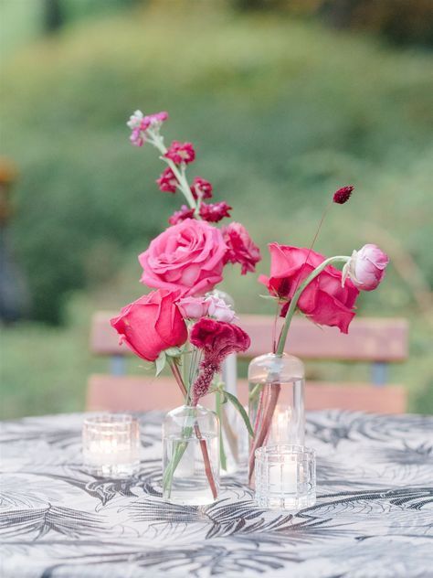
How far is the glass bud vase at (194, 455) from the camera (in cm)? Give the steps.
Opposite edges: (191, 406), (190, 505)
Physical span ≈ 10.3 cm
Span in the image = √((191 − 190)² + (505 − 406)²) = 99 px
Focal length ≈ 1830 px
Distance = focal length × physical span ÷ span in the image = 1830 × 10.3 ÷ 99 = 190.4 cm
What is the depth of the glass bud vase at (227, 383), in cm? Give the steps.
Opposite edges: (223, 292), (231, 473)
Physical span ≈ 20.4 cm
Span in the image = √((231 − 223)² + (473 − 292)²) = 181 px
Distance = focal length × physical span ÷ span in the image = 1830 × 20.4 ÷ 181 = 206.3 cm
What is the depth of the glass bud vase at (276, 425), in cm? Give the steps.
Opposite edges: (252, 361), (252, 482)
Physical span ≈ 12.9 cm
Span in the image = 482 − 361 = 121 px
Distance = focal length × physical span ÷ span in the image = 1830 × 12.9 ÷ 121 = 195.1 cm
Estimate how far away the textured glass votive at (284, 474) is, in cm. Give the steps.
Opposite edges: (284, 445), (284, 510)
Physical span ≈ 6.7 cm
Span in the image = 510 − 445 = 65 px
Distance = focal length × physical span ÷ span in the image = 1830 × 6.7 ÷ 65 = 188.6 cm
